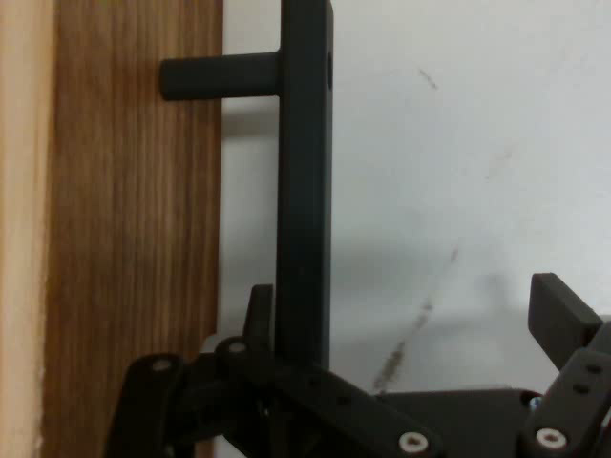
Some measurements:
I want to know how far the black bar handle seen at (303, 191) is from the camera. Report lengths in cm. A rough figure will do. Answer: 17 cm
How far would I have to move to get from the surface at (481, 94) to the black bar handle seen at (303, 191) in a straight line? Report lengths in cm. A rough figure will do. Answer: 10 cm
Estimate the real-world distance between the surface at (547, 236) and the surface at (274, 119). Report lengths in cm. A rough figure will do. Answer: 12 cm
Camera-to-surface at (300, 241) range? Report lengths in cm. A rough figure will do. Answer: 16 cm
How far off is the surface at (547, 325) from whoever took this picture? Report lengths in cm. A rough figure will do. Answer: 17 cm
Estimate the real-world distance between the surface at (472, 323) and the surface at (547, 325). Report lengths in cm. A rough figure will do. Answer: 5 cm
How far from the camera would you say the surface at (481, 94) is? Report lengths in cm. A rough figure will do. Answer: 22 cm
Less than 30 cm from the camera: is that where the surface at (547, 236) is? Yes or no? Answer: Yes
